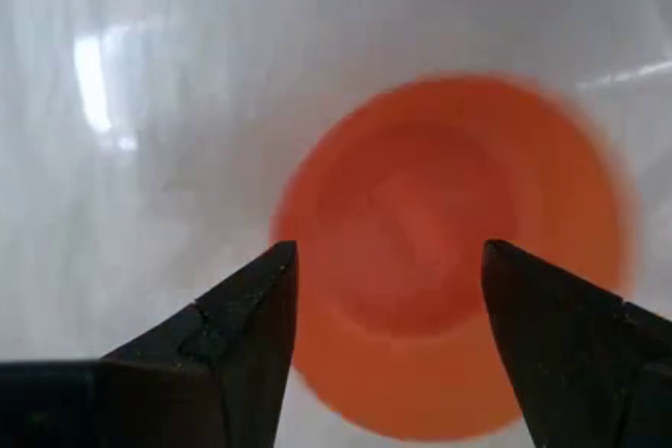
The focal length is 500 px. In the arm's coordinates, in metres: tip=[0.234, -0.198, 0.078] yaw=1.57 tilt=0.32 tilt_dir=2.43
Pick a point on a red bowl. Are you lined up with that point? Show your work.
Red bowl: pixel (454, 253)
Going straight down, the gripper lands at: (326, 202)
Gap right in the image ≈ 0.053 m
Gap up in the image ≈ -0.023 m
Image right, in the arm's axes = (cos(yaw), sin(yaw)) = (cos(1.57), sin(1.57)) = (0.001, 1.000)
Image up, in the arm's axes = (-sin(yaw), cos(yaw)) = (-1.000, 0.001)
Move = gap right · image right + gap up · image up = 0.053 · (0.001, 1.000) + (-0.023) · (-1.000, 0.001) = (0.023, 0.053) m
Target = tip + move = (0.234, -0.198) + (0.023, 0.053) = (0.257, -0.145) m
Length of the move = √(0.023² + 0.053²) = 0.058 m
Lined up (within 0.02 m)? 0.058 ≥ 0.02, so no
